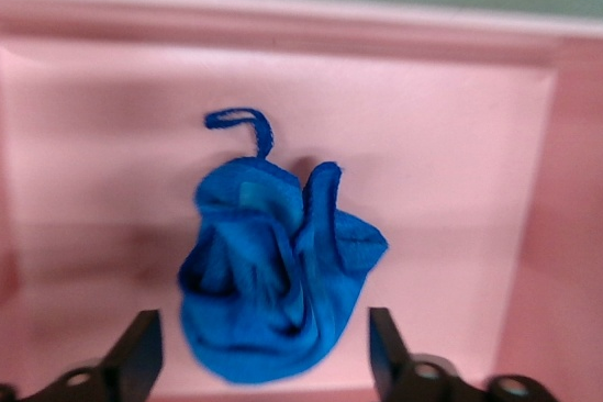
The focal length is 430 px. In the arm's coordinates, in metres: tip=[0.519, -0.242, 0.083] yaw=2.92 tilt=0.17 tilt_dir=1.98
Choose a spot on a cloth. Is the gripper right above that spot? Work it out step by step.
Cloth: at (274, 275)
Spot straight below the gripper: (260, 271)
Gap right in the picture ≈ 0.007 m
Gap up in the picture ≈ -0.002 m
Picture right, in the arm's axes = (cos(yaw), sin(yaw)) = (cos(2.92), sin(2.92)) = (-0.976, 0.220)
Picture up, in the arm's axes = (-sin(yaw), cos(yaw)) = (-0.220, -0.976)
Move = gap right * picture right + gap up * picture up = 0.007 * (-0.976, 0.220) + (-0.002) * (-0.220, -0.976) = (-0.006, 0.003) m
Target = tip + move = (0.519, -0.242) + (-0.006, 0.003) = (0.513, -0.239) m
Distance to move = sqrt((-0.006)^2 + 0.003^2) = 0.007 m
Lined up (within 0.02 m)? 0.007 < 0.02, so yes
